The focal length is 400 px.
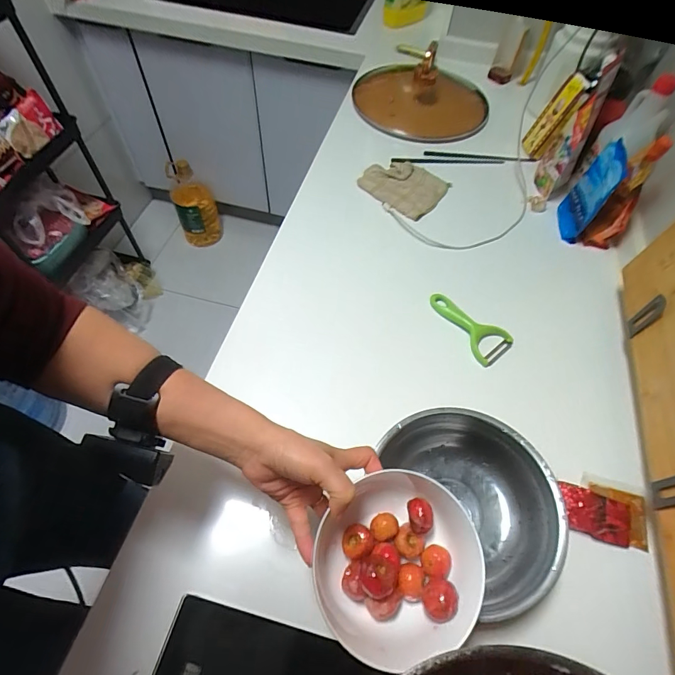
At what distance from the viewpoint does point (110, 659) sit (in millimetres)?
381

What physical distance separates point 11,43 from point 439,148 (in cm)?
98.9

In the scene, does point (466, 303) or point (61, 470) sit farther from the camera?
point (466, 303)

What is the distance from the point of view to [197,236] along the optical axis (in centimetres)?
162.7

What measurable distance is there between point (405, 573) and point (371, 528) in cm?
4.6

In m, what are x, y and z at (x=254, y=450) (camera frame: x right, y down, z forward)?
(-0.069, 0.095, 0.331)

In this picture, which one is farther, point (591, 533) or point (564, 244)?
point (564, 244)

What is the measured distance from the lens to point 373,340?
103.7cm

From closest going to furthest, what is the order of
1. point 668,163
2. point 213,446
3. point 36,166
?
point 213,446 < point 668,163 < point 36,166

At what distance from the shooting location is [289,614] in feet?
1.32

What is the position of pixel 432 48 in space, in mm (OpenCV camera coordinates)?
(204, -624, 857)

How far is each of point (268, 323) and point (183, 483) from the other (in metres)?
0.85

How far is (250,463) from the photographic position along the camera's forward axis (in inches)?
13.20

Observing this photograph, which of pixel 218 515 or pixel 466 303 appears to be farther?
pixel 466 303

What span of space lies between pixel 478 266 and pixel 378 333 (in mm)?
334

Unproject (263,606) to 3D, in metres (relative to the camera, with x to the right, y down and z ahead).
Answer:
(-0.076, 0.276, 0.407)

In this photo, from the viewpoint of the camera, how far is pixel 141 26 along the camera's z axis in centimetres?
118.0

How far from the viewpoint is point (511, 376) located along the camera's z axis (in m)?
0.91

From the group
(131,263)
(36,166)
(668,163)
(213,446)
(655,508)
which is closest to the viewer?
(213,446)

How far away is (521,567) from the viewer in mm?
405

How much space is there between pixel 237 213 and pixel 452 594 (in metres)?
1.69

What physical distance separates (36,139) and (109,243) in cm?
47.1

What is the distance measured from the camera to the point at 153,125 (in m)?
1.45
